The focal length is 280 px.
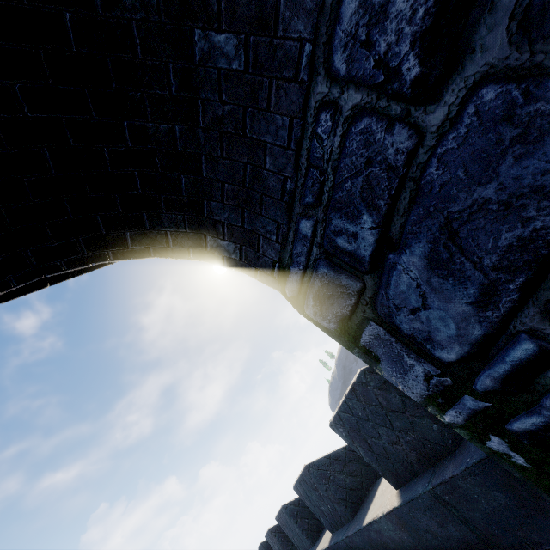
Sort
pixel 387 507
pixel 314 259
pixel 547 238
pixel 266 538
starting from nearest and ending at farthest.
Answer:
pixel 547 238 < pixel 314 259 < pixel 387 507 < pixel 266 538

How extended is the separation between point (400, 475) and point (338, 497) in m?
1.99

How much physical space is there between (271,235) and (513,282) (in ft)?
4.73

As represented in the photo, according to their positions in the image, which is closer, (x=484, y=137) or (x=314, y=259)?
(x=484, y=137)

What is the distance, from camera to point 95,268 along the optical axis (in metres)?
2.80

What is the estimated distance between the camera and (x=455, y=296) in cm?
136

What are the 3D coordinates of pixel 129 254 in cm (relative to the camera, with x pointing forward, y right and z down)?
(246, -130, -18)

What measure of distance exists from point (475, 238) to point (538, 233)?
20cm

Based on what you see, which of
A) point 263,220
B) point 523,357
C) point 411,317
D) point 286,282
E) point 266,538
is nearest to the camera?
point 523,357

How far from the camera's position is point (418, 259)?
1412 mm

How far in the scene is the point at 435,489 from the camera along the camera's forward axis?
7.60 ft

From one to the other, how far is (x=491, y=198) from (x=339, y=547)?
5.61 m

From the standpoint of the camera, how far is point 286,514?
257 inches

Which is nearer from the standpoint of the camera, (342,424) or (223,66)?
(223,66)

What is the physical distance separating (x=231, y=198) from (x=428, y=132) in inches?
53.8

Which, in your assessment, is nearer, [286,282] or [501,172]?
[501,172]

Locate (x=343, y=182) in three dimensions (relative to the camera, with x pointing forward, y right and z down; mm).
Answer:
(1529, 380, -514)

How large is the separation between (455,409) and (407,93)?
1702 mm

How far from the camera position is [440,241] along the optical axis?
1.31 meters

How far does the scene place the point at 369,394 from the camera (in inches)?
111

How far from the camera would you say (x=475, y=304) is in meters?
1.31

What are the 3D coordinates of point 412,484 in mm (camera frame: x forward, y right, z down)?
(2801, 1405, 2131)

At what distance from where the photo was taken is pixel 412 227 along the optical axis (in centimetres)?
137
